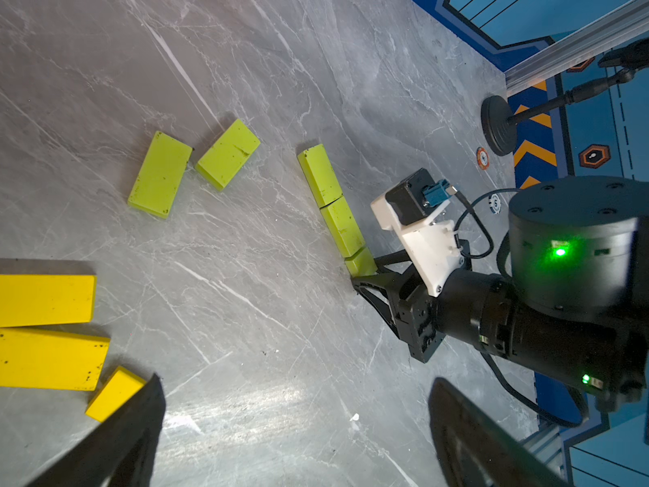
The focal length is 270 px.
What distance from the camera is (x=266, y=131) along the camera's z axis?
28.0 cm

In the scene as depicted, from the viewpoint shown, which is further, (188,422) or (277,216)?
(277,216)

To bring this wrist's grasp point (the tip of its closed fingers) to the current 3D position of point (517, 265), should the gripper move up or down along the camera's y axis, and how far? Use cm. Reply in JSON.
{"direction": "up", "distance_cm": 3.6}

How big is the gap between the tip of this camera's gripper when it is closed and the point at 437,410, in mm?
47

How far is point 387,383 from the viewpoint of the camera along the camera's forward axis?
13.65 inches

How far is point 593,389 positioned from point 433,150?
1.145 feet

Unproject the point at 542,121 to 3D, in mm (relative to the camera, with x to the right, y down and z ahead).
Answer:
(484, -257, 656)

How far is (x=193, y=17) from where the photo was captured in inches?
9.67

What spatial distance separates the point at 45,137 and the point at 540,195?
0.338m

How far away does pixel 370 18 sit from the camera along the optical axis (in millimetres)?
397

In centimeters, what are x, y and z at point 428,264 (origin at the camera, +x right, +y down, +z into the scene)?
(8.7, 1.7, 24.3)

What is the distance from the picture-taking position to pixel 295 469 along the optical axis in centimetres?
26.5

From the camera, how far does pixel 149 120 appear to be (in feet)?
0.707

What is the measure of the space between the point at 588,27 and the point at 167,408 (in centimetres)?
89.5

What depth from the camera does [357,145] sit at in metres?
0.356

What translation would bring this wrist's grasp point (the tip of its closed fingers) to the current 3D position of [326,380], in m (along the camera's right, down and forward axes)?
(0.009, 0.088, 0.199)

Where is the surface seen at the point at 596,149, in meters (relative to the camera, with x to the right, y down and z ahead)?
(0.530, -0.173, 0.587)

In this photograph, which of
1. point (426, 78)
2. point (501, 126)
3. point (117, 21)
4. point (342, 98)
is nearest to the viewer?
point (117, 21)

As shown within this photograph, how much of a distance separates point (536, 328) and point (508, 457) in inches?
6.71

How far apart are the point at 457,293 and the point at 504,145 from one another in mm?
466

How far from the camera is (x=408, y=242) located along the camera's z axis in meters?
0.237

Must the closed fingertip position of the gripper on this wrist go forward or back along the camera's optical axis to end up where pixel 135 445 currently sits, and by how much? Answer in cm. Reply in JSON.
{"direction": "back", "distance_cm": 2.4}

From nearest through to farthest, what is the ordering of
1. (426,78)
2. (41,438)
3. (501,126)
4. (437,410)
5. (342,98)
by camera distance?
(437,410) → (41,438) → (342,98) → (426,78) → (501,126)

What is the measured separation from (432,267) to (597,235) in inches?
4.17

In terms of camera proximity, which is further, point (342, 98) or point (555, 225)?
point (342, 98)

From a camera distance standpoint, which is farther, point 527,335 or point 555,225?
point 527,335

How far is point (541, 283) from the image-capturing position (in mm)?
178
